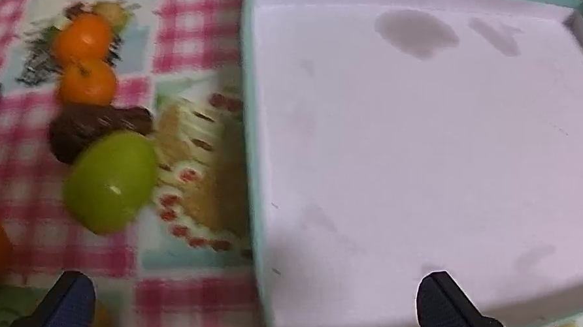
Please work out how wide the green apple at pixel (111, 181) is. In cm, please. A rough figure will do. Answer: 5 centimetres
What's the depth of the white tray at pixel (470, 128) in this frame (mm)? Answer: 210 millimetres
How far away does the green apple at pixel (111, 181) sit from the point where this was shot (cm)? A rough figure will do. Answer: 17 centimetres
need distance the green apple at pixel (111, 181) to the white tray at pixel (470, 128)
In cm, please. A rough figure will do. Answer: 20 centimetres
